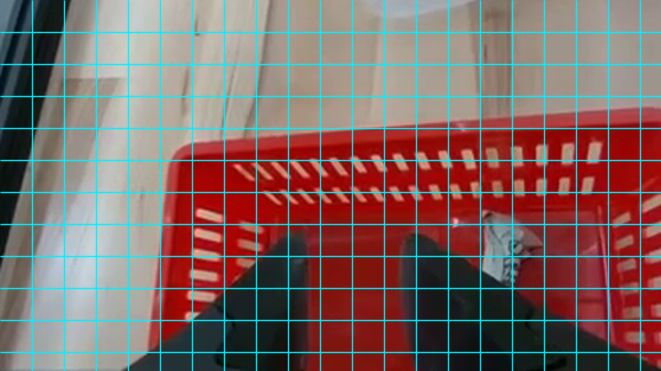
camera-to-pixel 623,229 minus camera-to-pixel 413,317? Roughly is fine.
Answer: 8 cm
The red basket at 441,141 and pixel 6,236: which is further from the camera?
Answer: pixel 6,236
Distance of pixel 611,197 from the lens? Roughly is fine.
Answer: 18 cm
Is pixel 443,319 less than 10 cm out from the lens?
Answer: yes
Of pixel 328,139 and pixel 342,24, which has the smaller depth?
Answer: pixel 328,139
